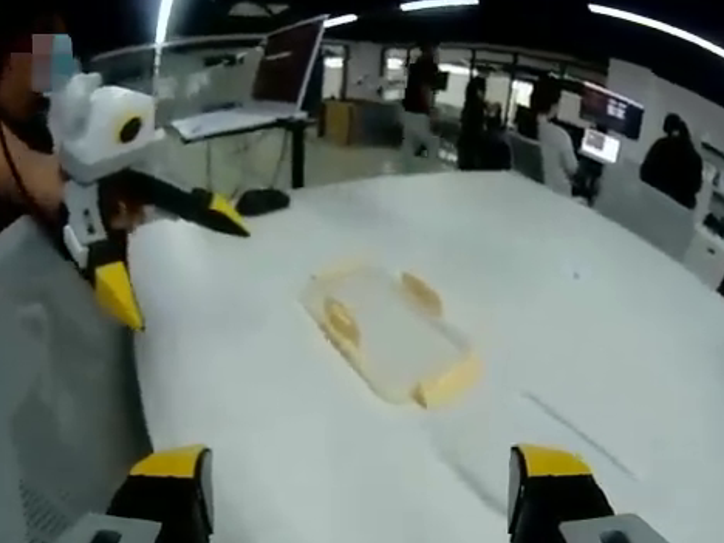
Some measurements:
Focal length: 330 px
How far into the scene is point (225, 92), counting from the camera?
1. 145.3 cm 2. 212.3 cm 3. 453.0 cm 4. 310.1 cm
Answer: 3
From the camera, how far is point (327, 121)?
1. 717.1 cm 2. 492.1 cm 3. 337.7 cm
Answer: 2
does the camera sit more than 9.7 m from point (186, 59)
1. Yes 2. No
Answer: 2
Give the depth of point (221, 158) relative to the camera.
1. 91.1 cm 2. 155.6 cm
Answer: 1
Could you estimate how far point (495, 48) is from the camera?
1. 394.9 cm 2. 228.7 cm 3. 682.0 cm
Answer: 1
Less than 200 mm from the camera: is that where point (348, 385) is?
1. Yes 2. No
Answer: 2
